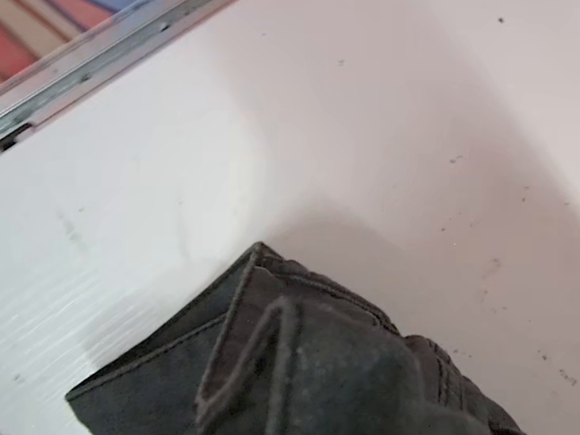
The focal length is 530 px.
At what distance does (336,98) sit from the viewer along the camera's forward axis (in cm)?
29.9

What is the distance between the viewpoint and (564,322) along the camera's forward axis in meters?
0.272

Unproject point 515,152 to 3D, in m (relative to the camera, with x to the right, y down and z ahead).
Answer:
(0.131, -0.036, 0.288)

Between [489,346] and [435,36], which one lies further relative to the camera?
[435,36]

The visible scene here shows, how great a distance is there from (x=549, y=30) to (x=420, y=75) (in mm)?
87

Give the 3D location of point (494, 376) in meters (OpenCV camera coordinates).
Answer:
(0.111, 0.081, 0.271)

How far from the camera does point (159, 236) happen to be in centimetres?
29.3

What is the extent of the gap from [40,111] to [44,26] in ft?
0.128

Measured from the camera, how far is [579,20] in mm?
297

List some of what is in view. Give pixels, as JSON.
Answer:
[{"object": "waistband", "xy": [149, 411]}]

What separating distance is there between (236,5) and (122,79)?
0.229 feet

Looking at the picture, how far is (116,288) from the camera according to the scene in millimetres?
290

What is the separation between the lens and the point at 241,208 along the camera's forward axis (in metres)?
0.292

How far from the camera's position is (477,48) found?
0.979ft

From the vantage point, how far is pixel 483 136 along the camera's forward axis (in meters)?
0.290

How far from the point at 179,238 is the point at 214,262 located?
2.0 centimetres
